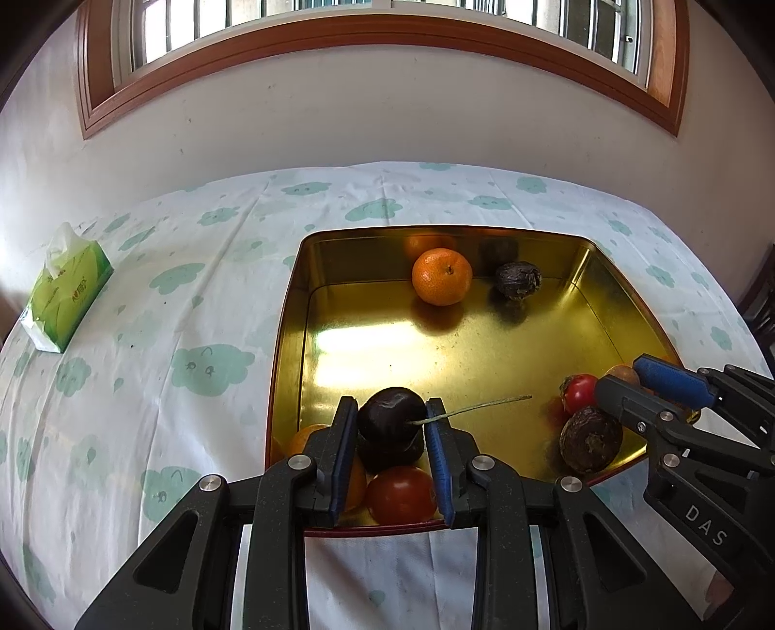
Q: A tight bounding box around the orange at [442, 274] must grow to also include the dark wrinkled fruit at [590, 438]. Which side edge has to be pushed outward, the left or right one?
A: right
Q: With pixel x growing to the right, is the x of the red tomato at [399, 497] minus the x of the dark wrinkled fruit at [590, 438] positive or negative?
A: negative
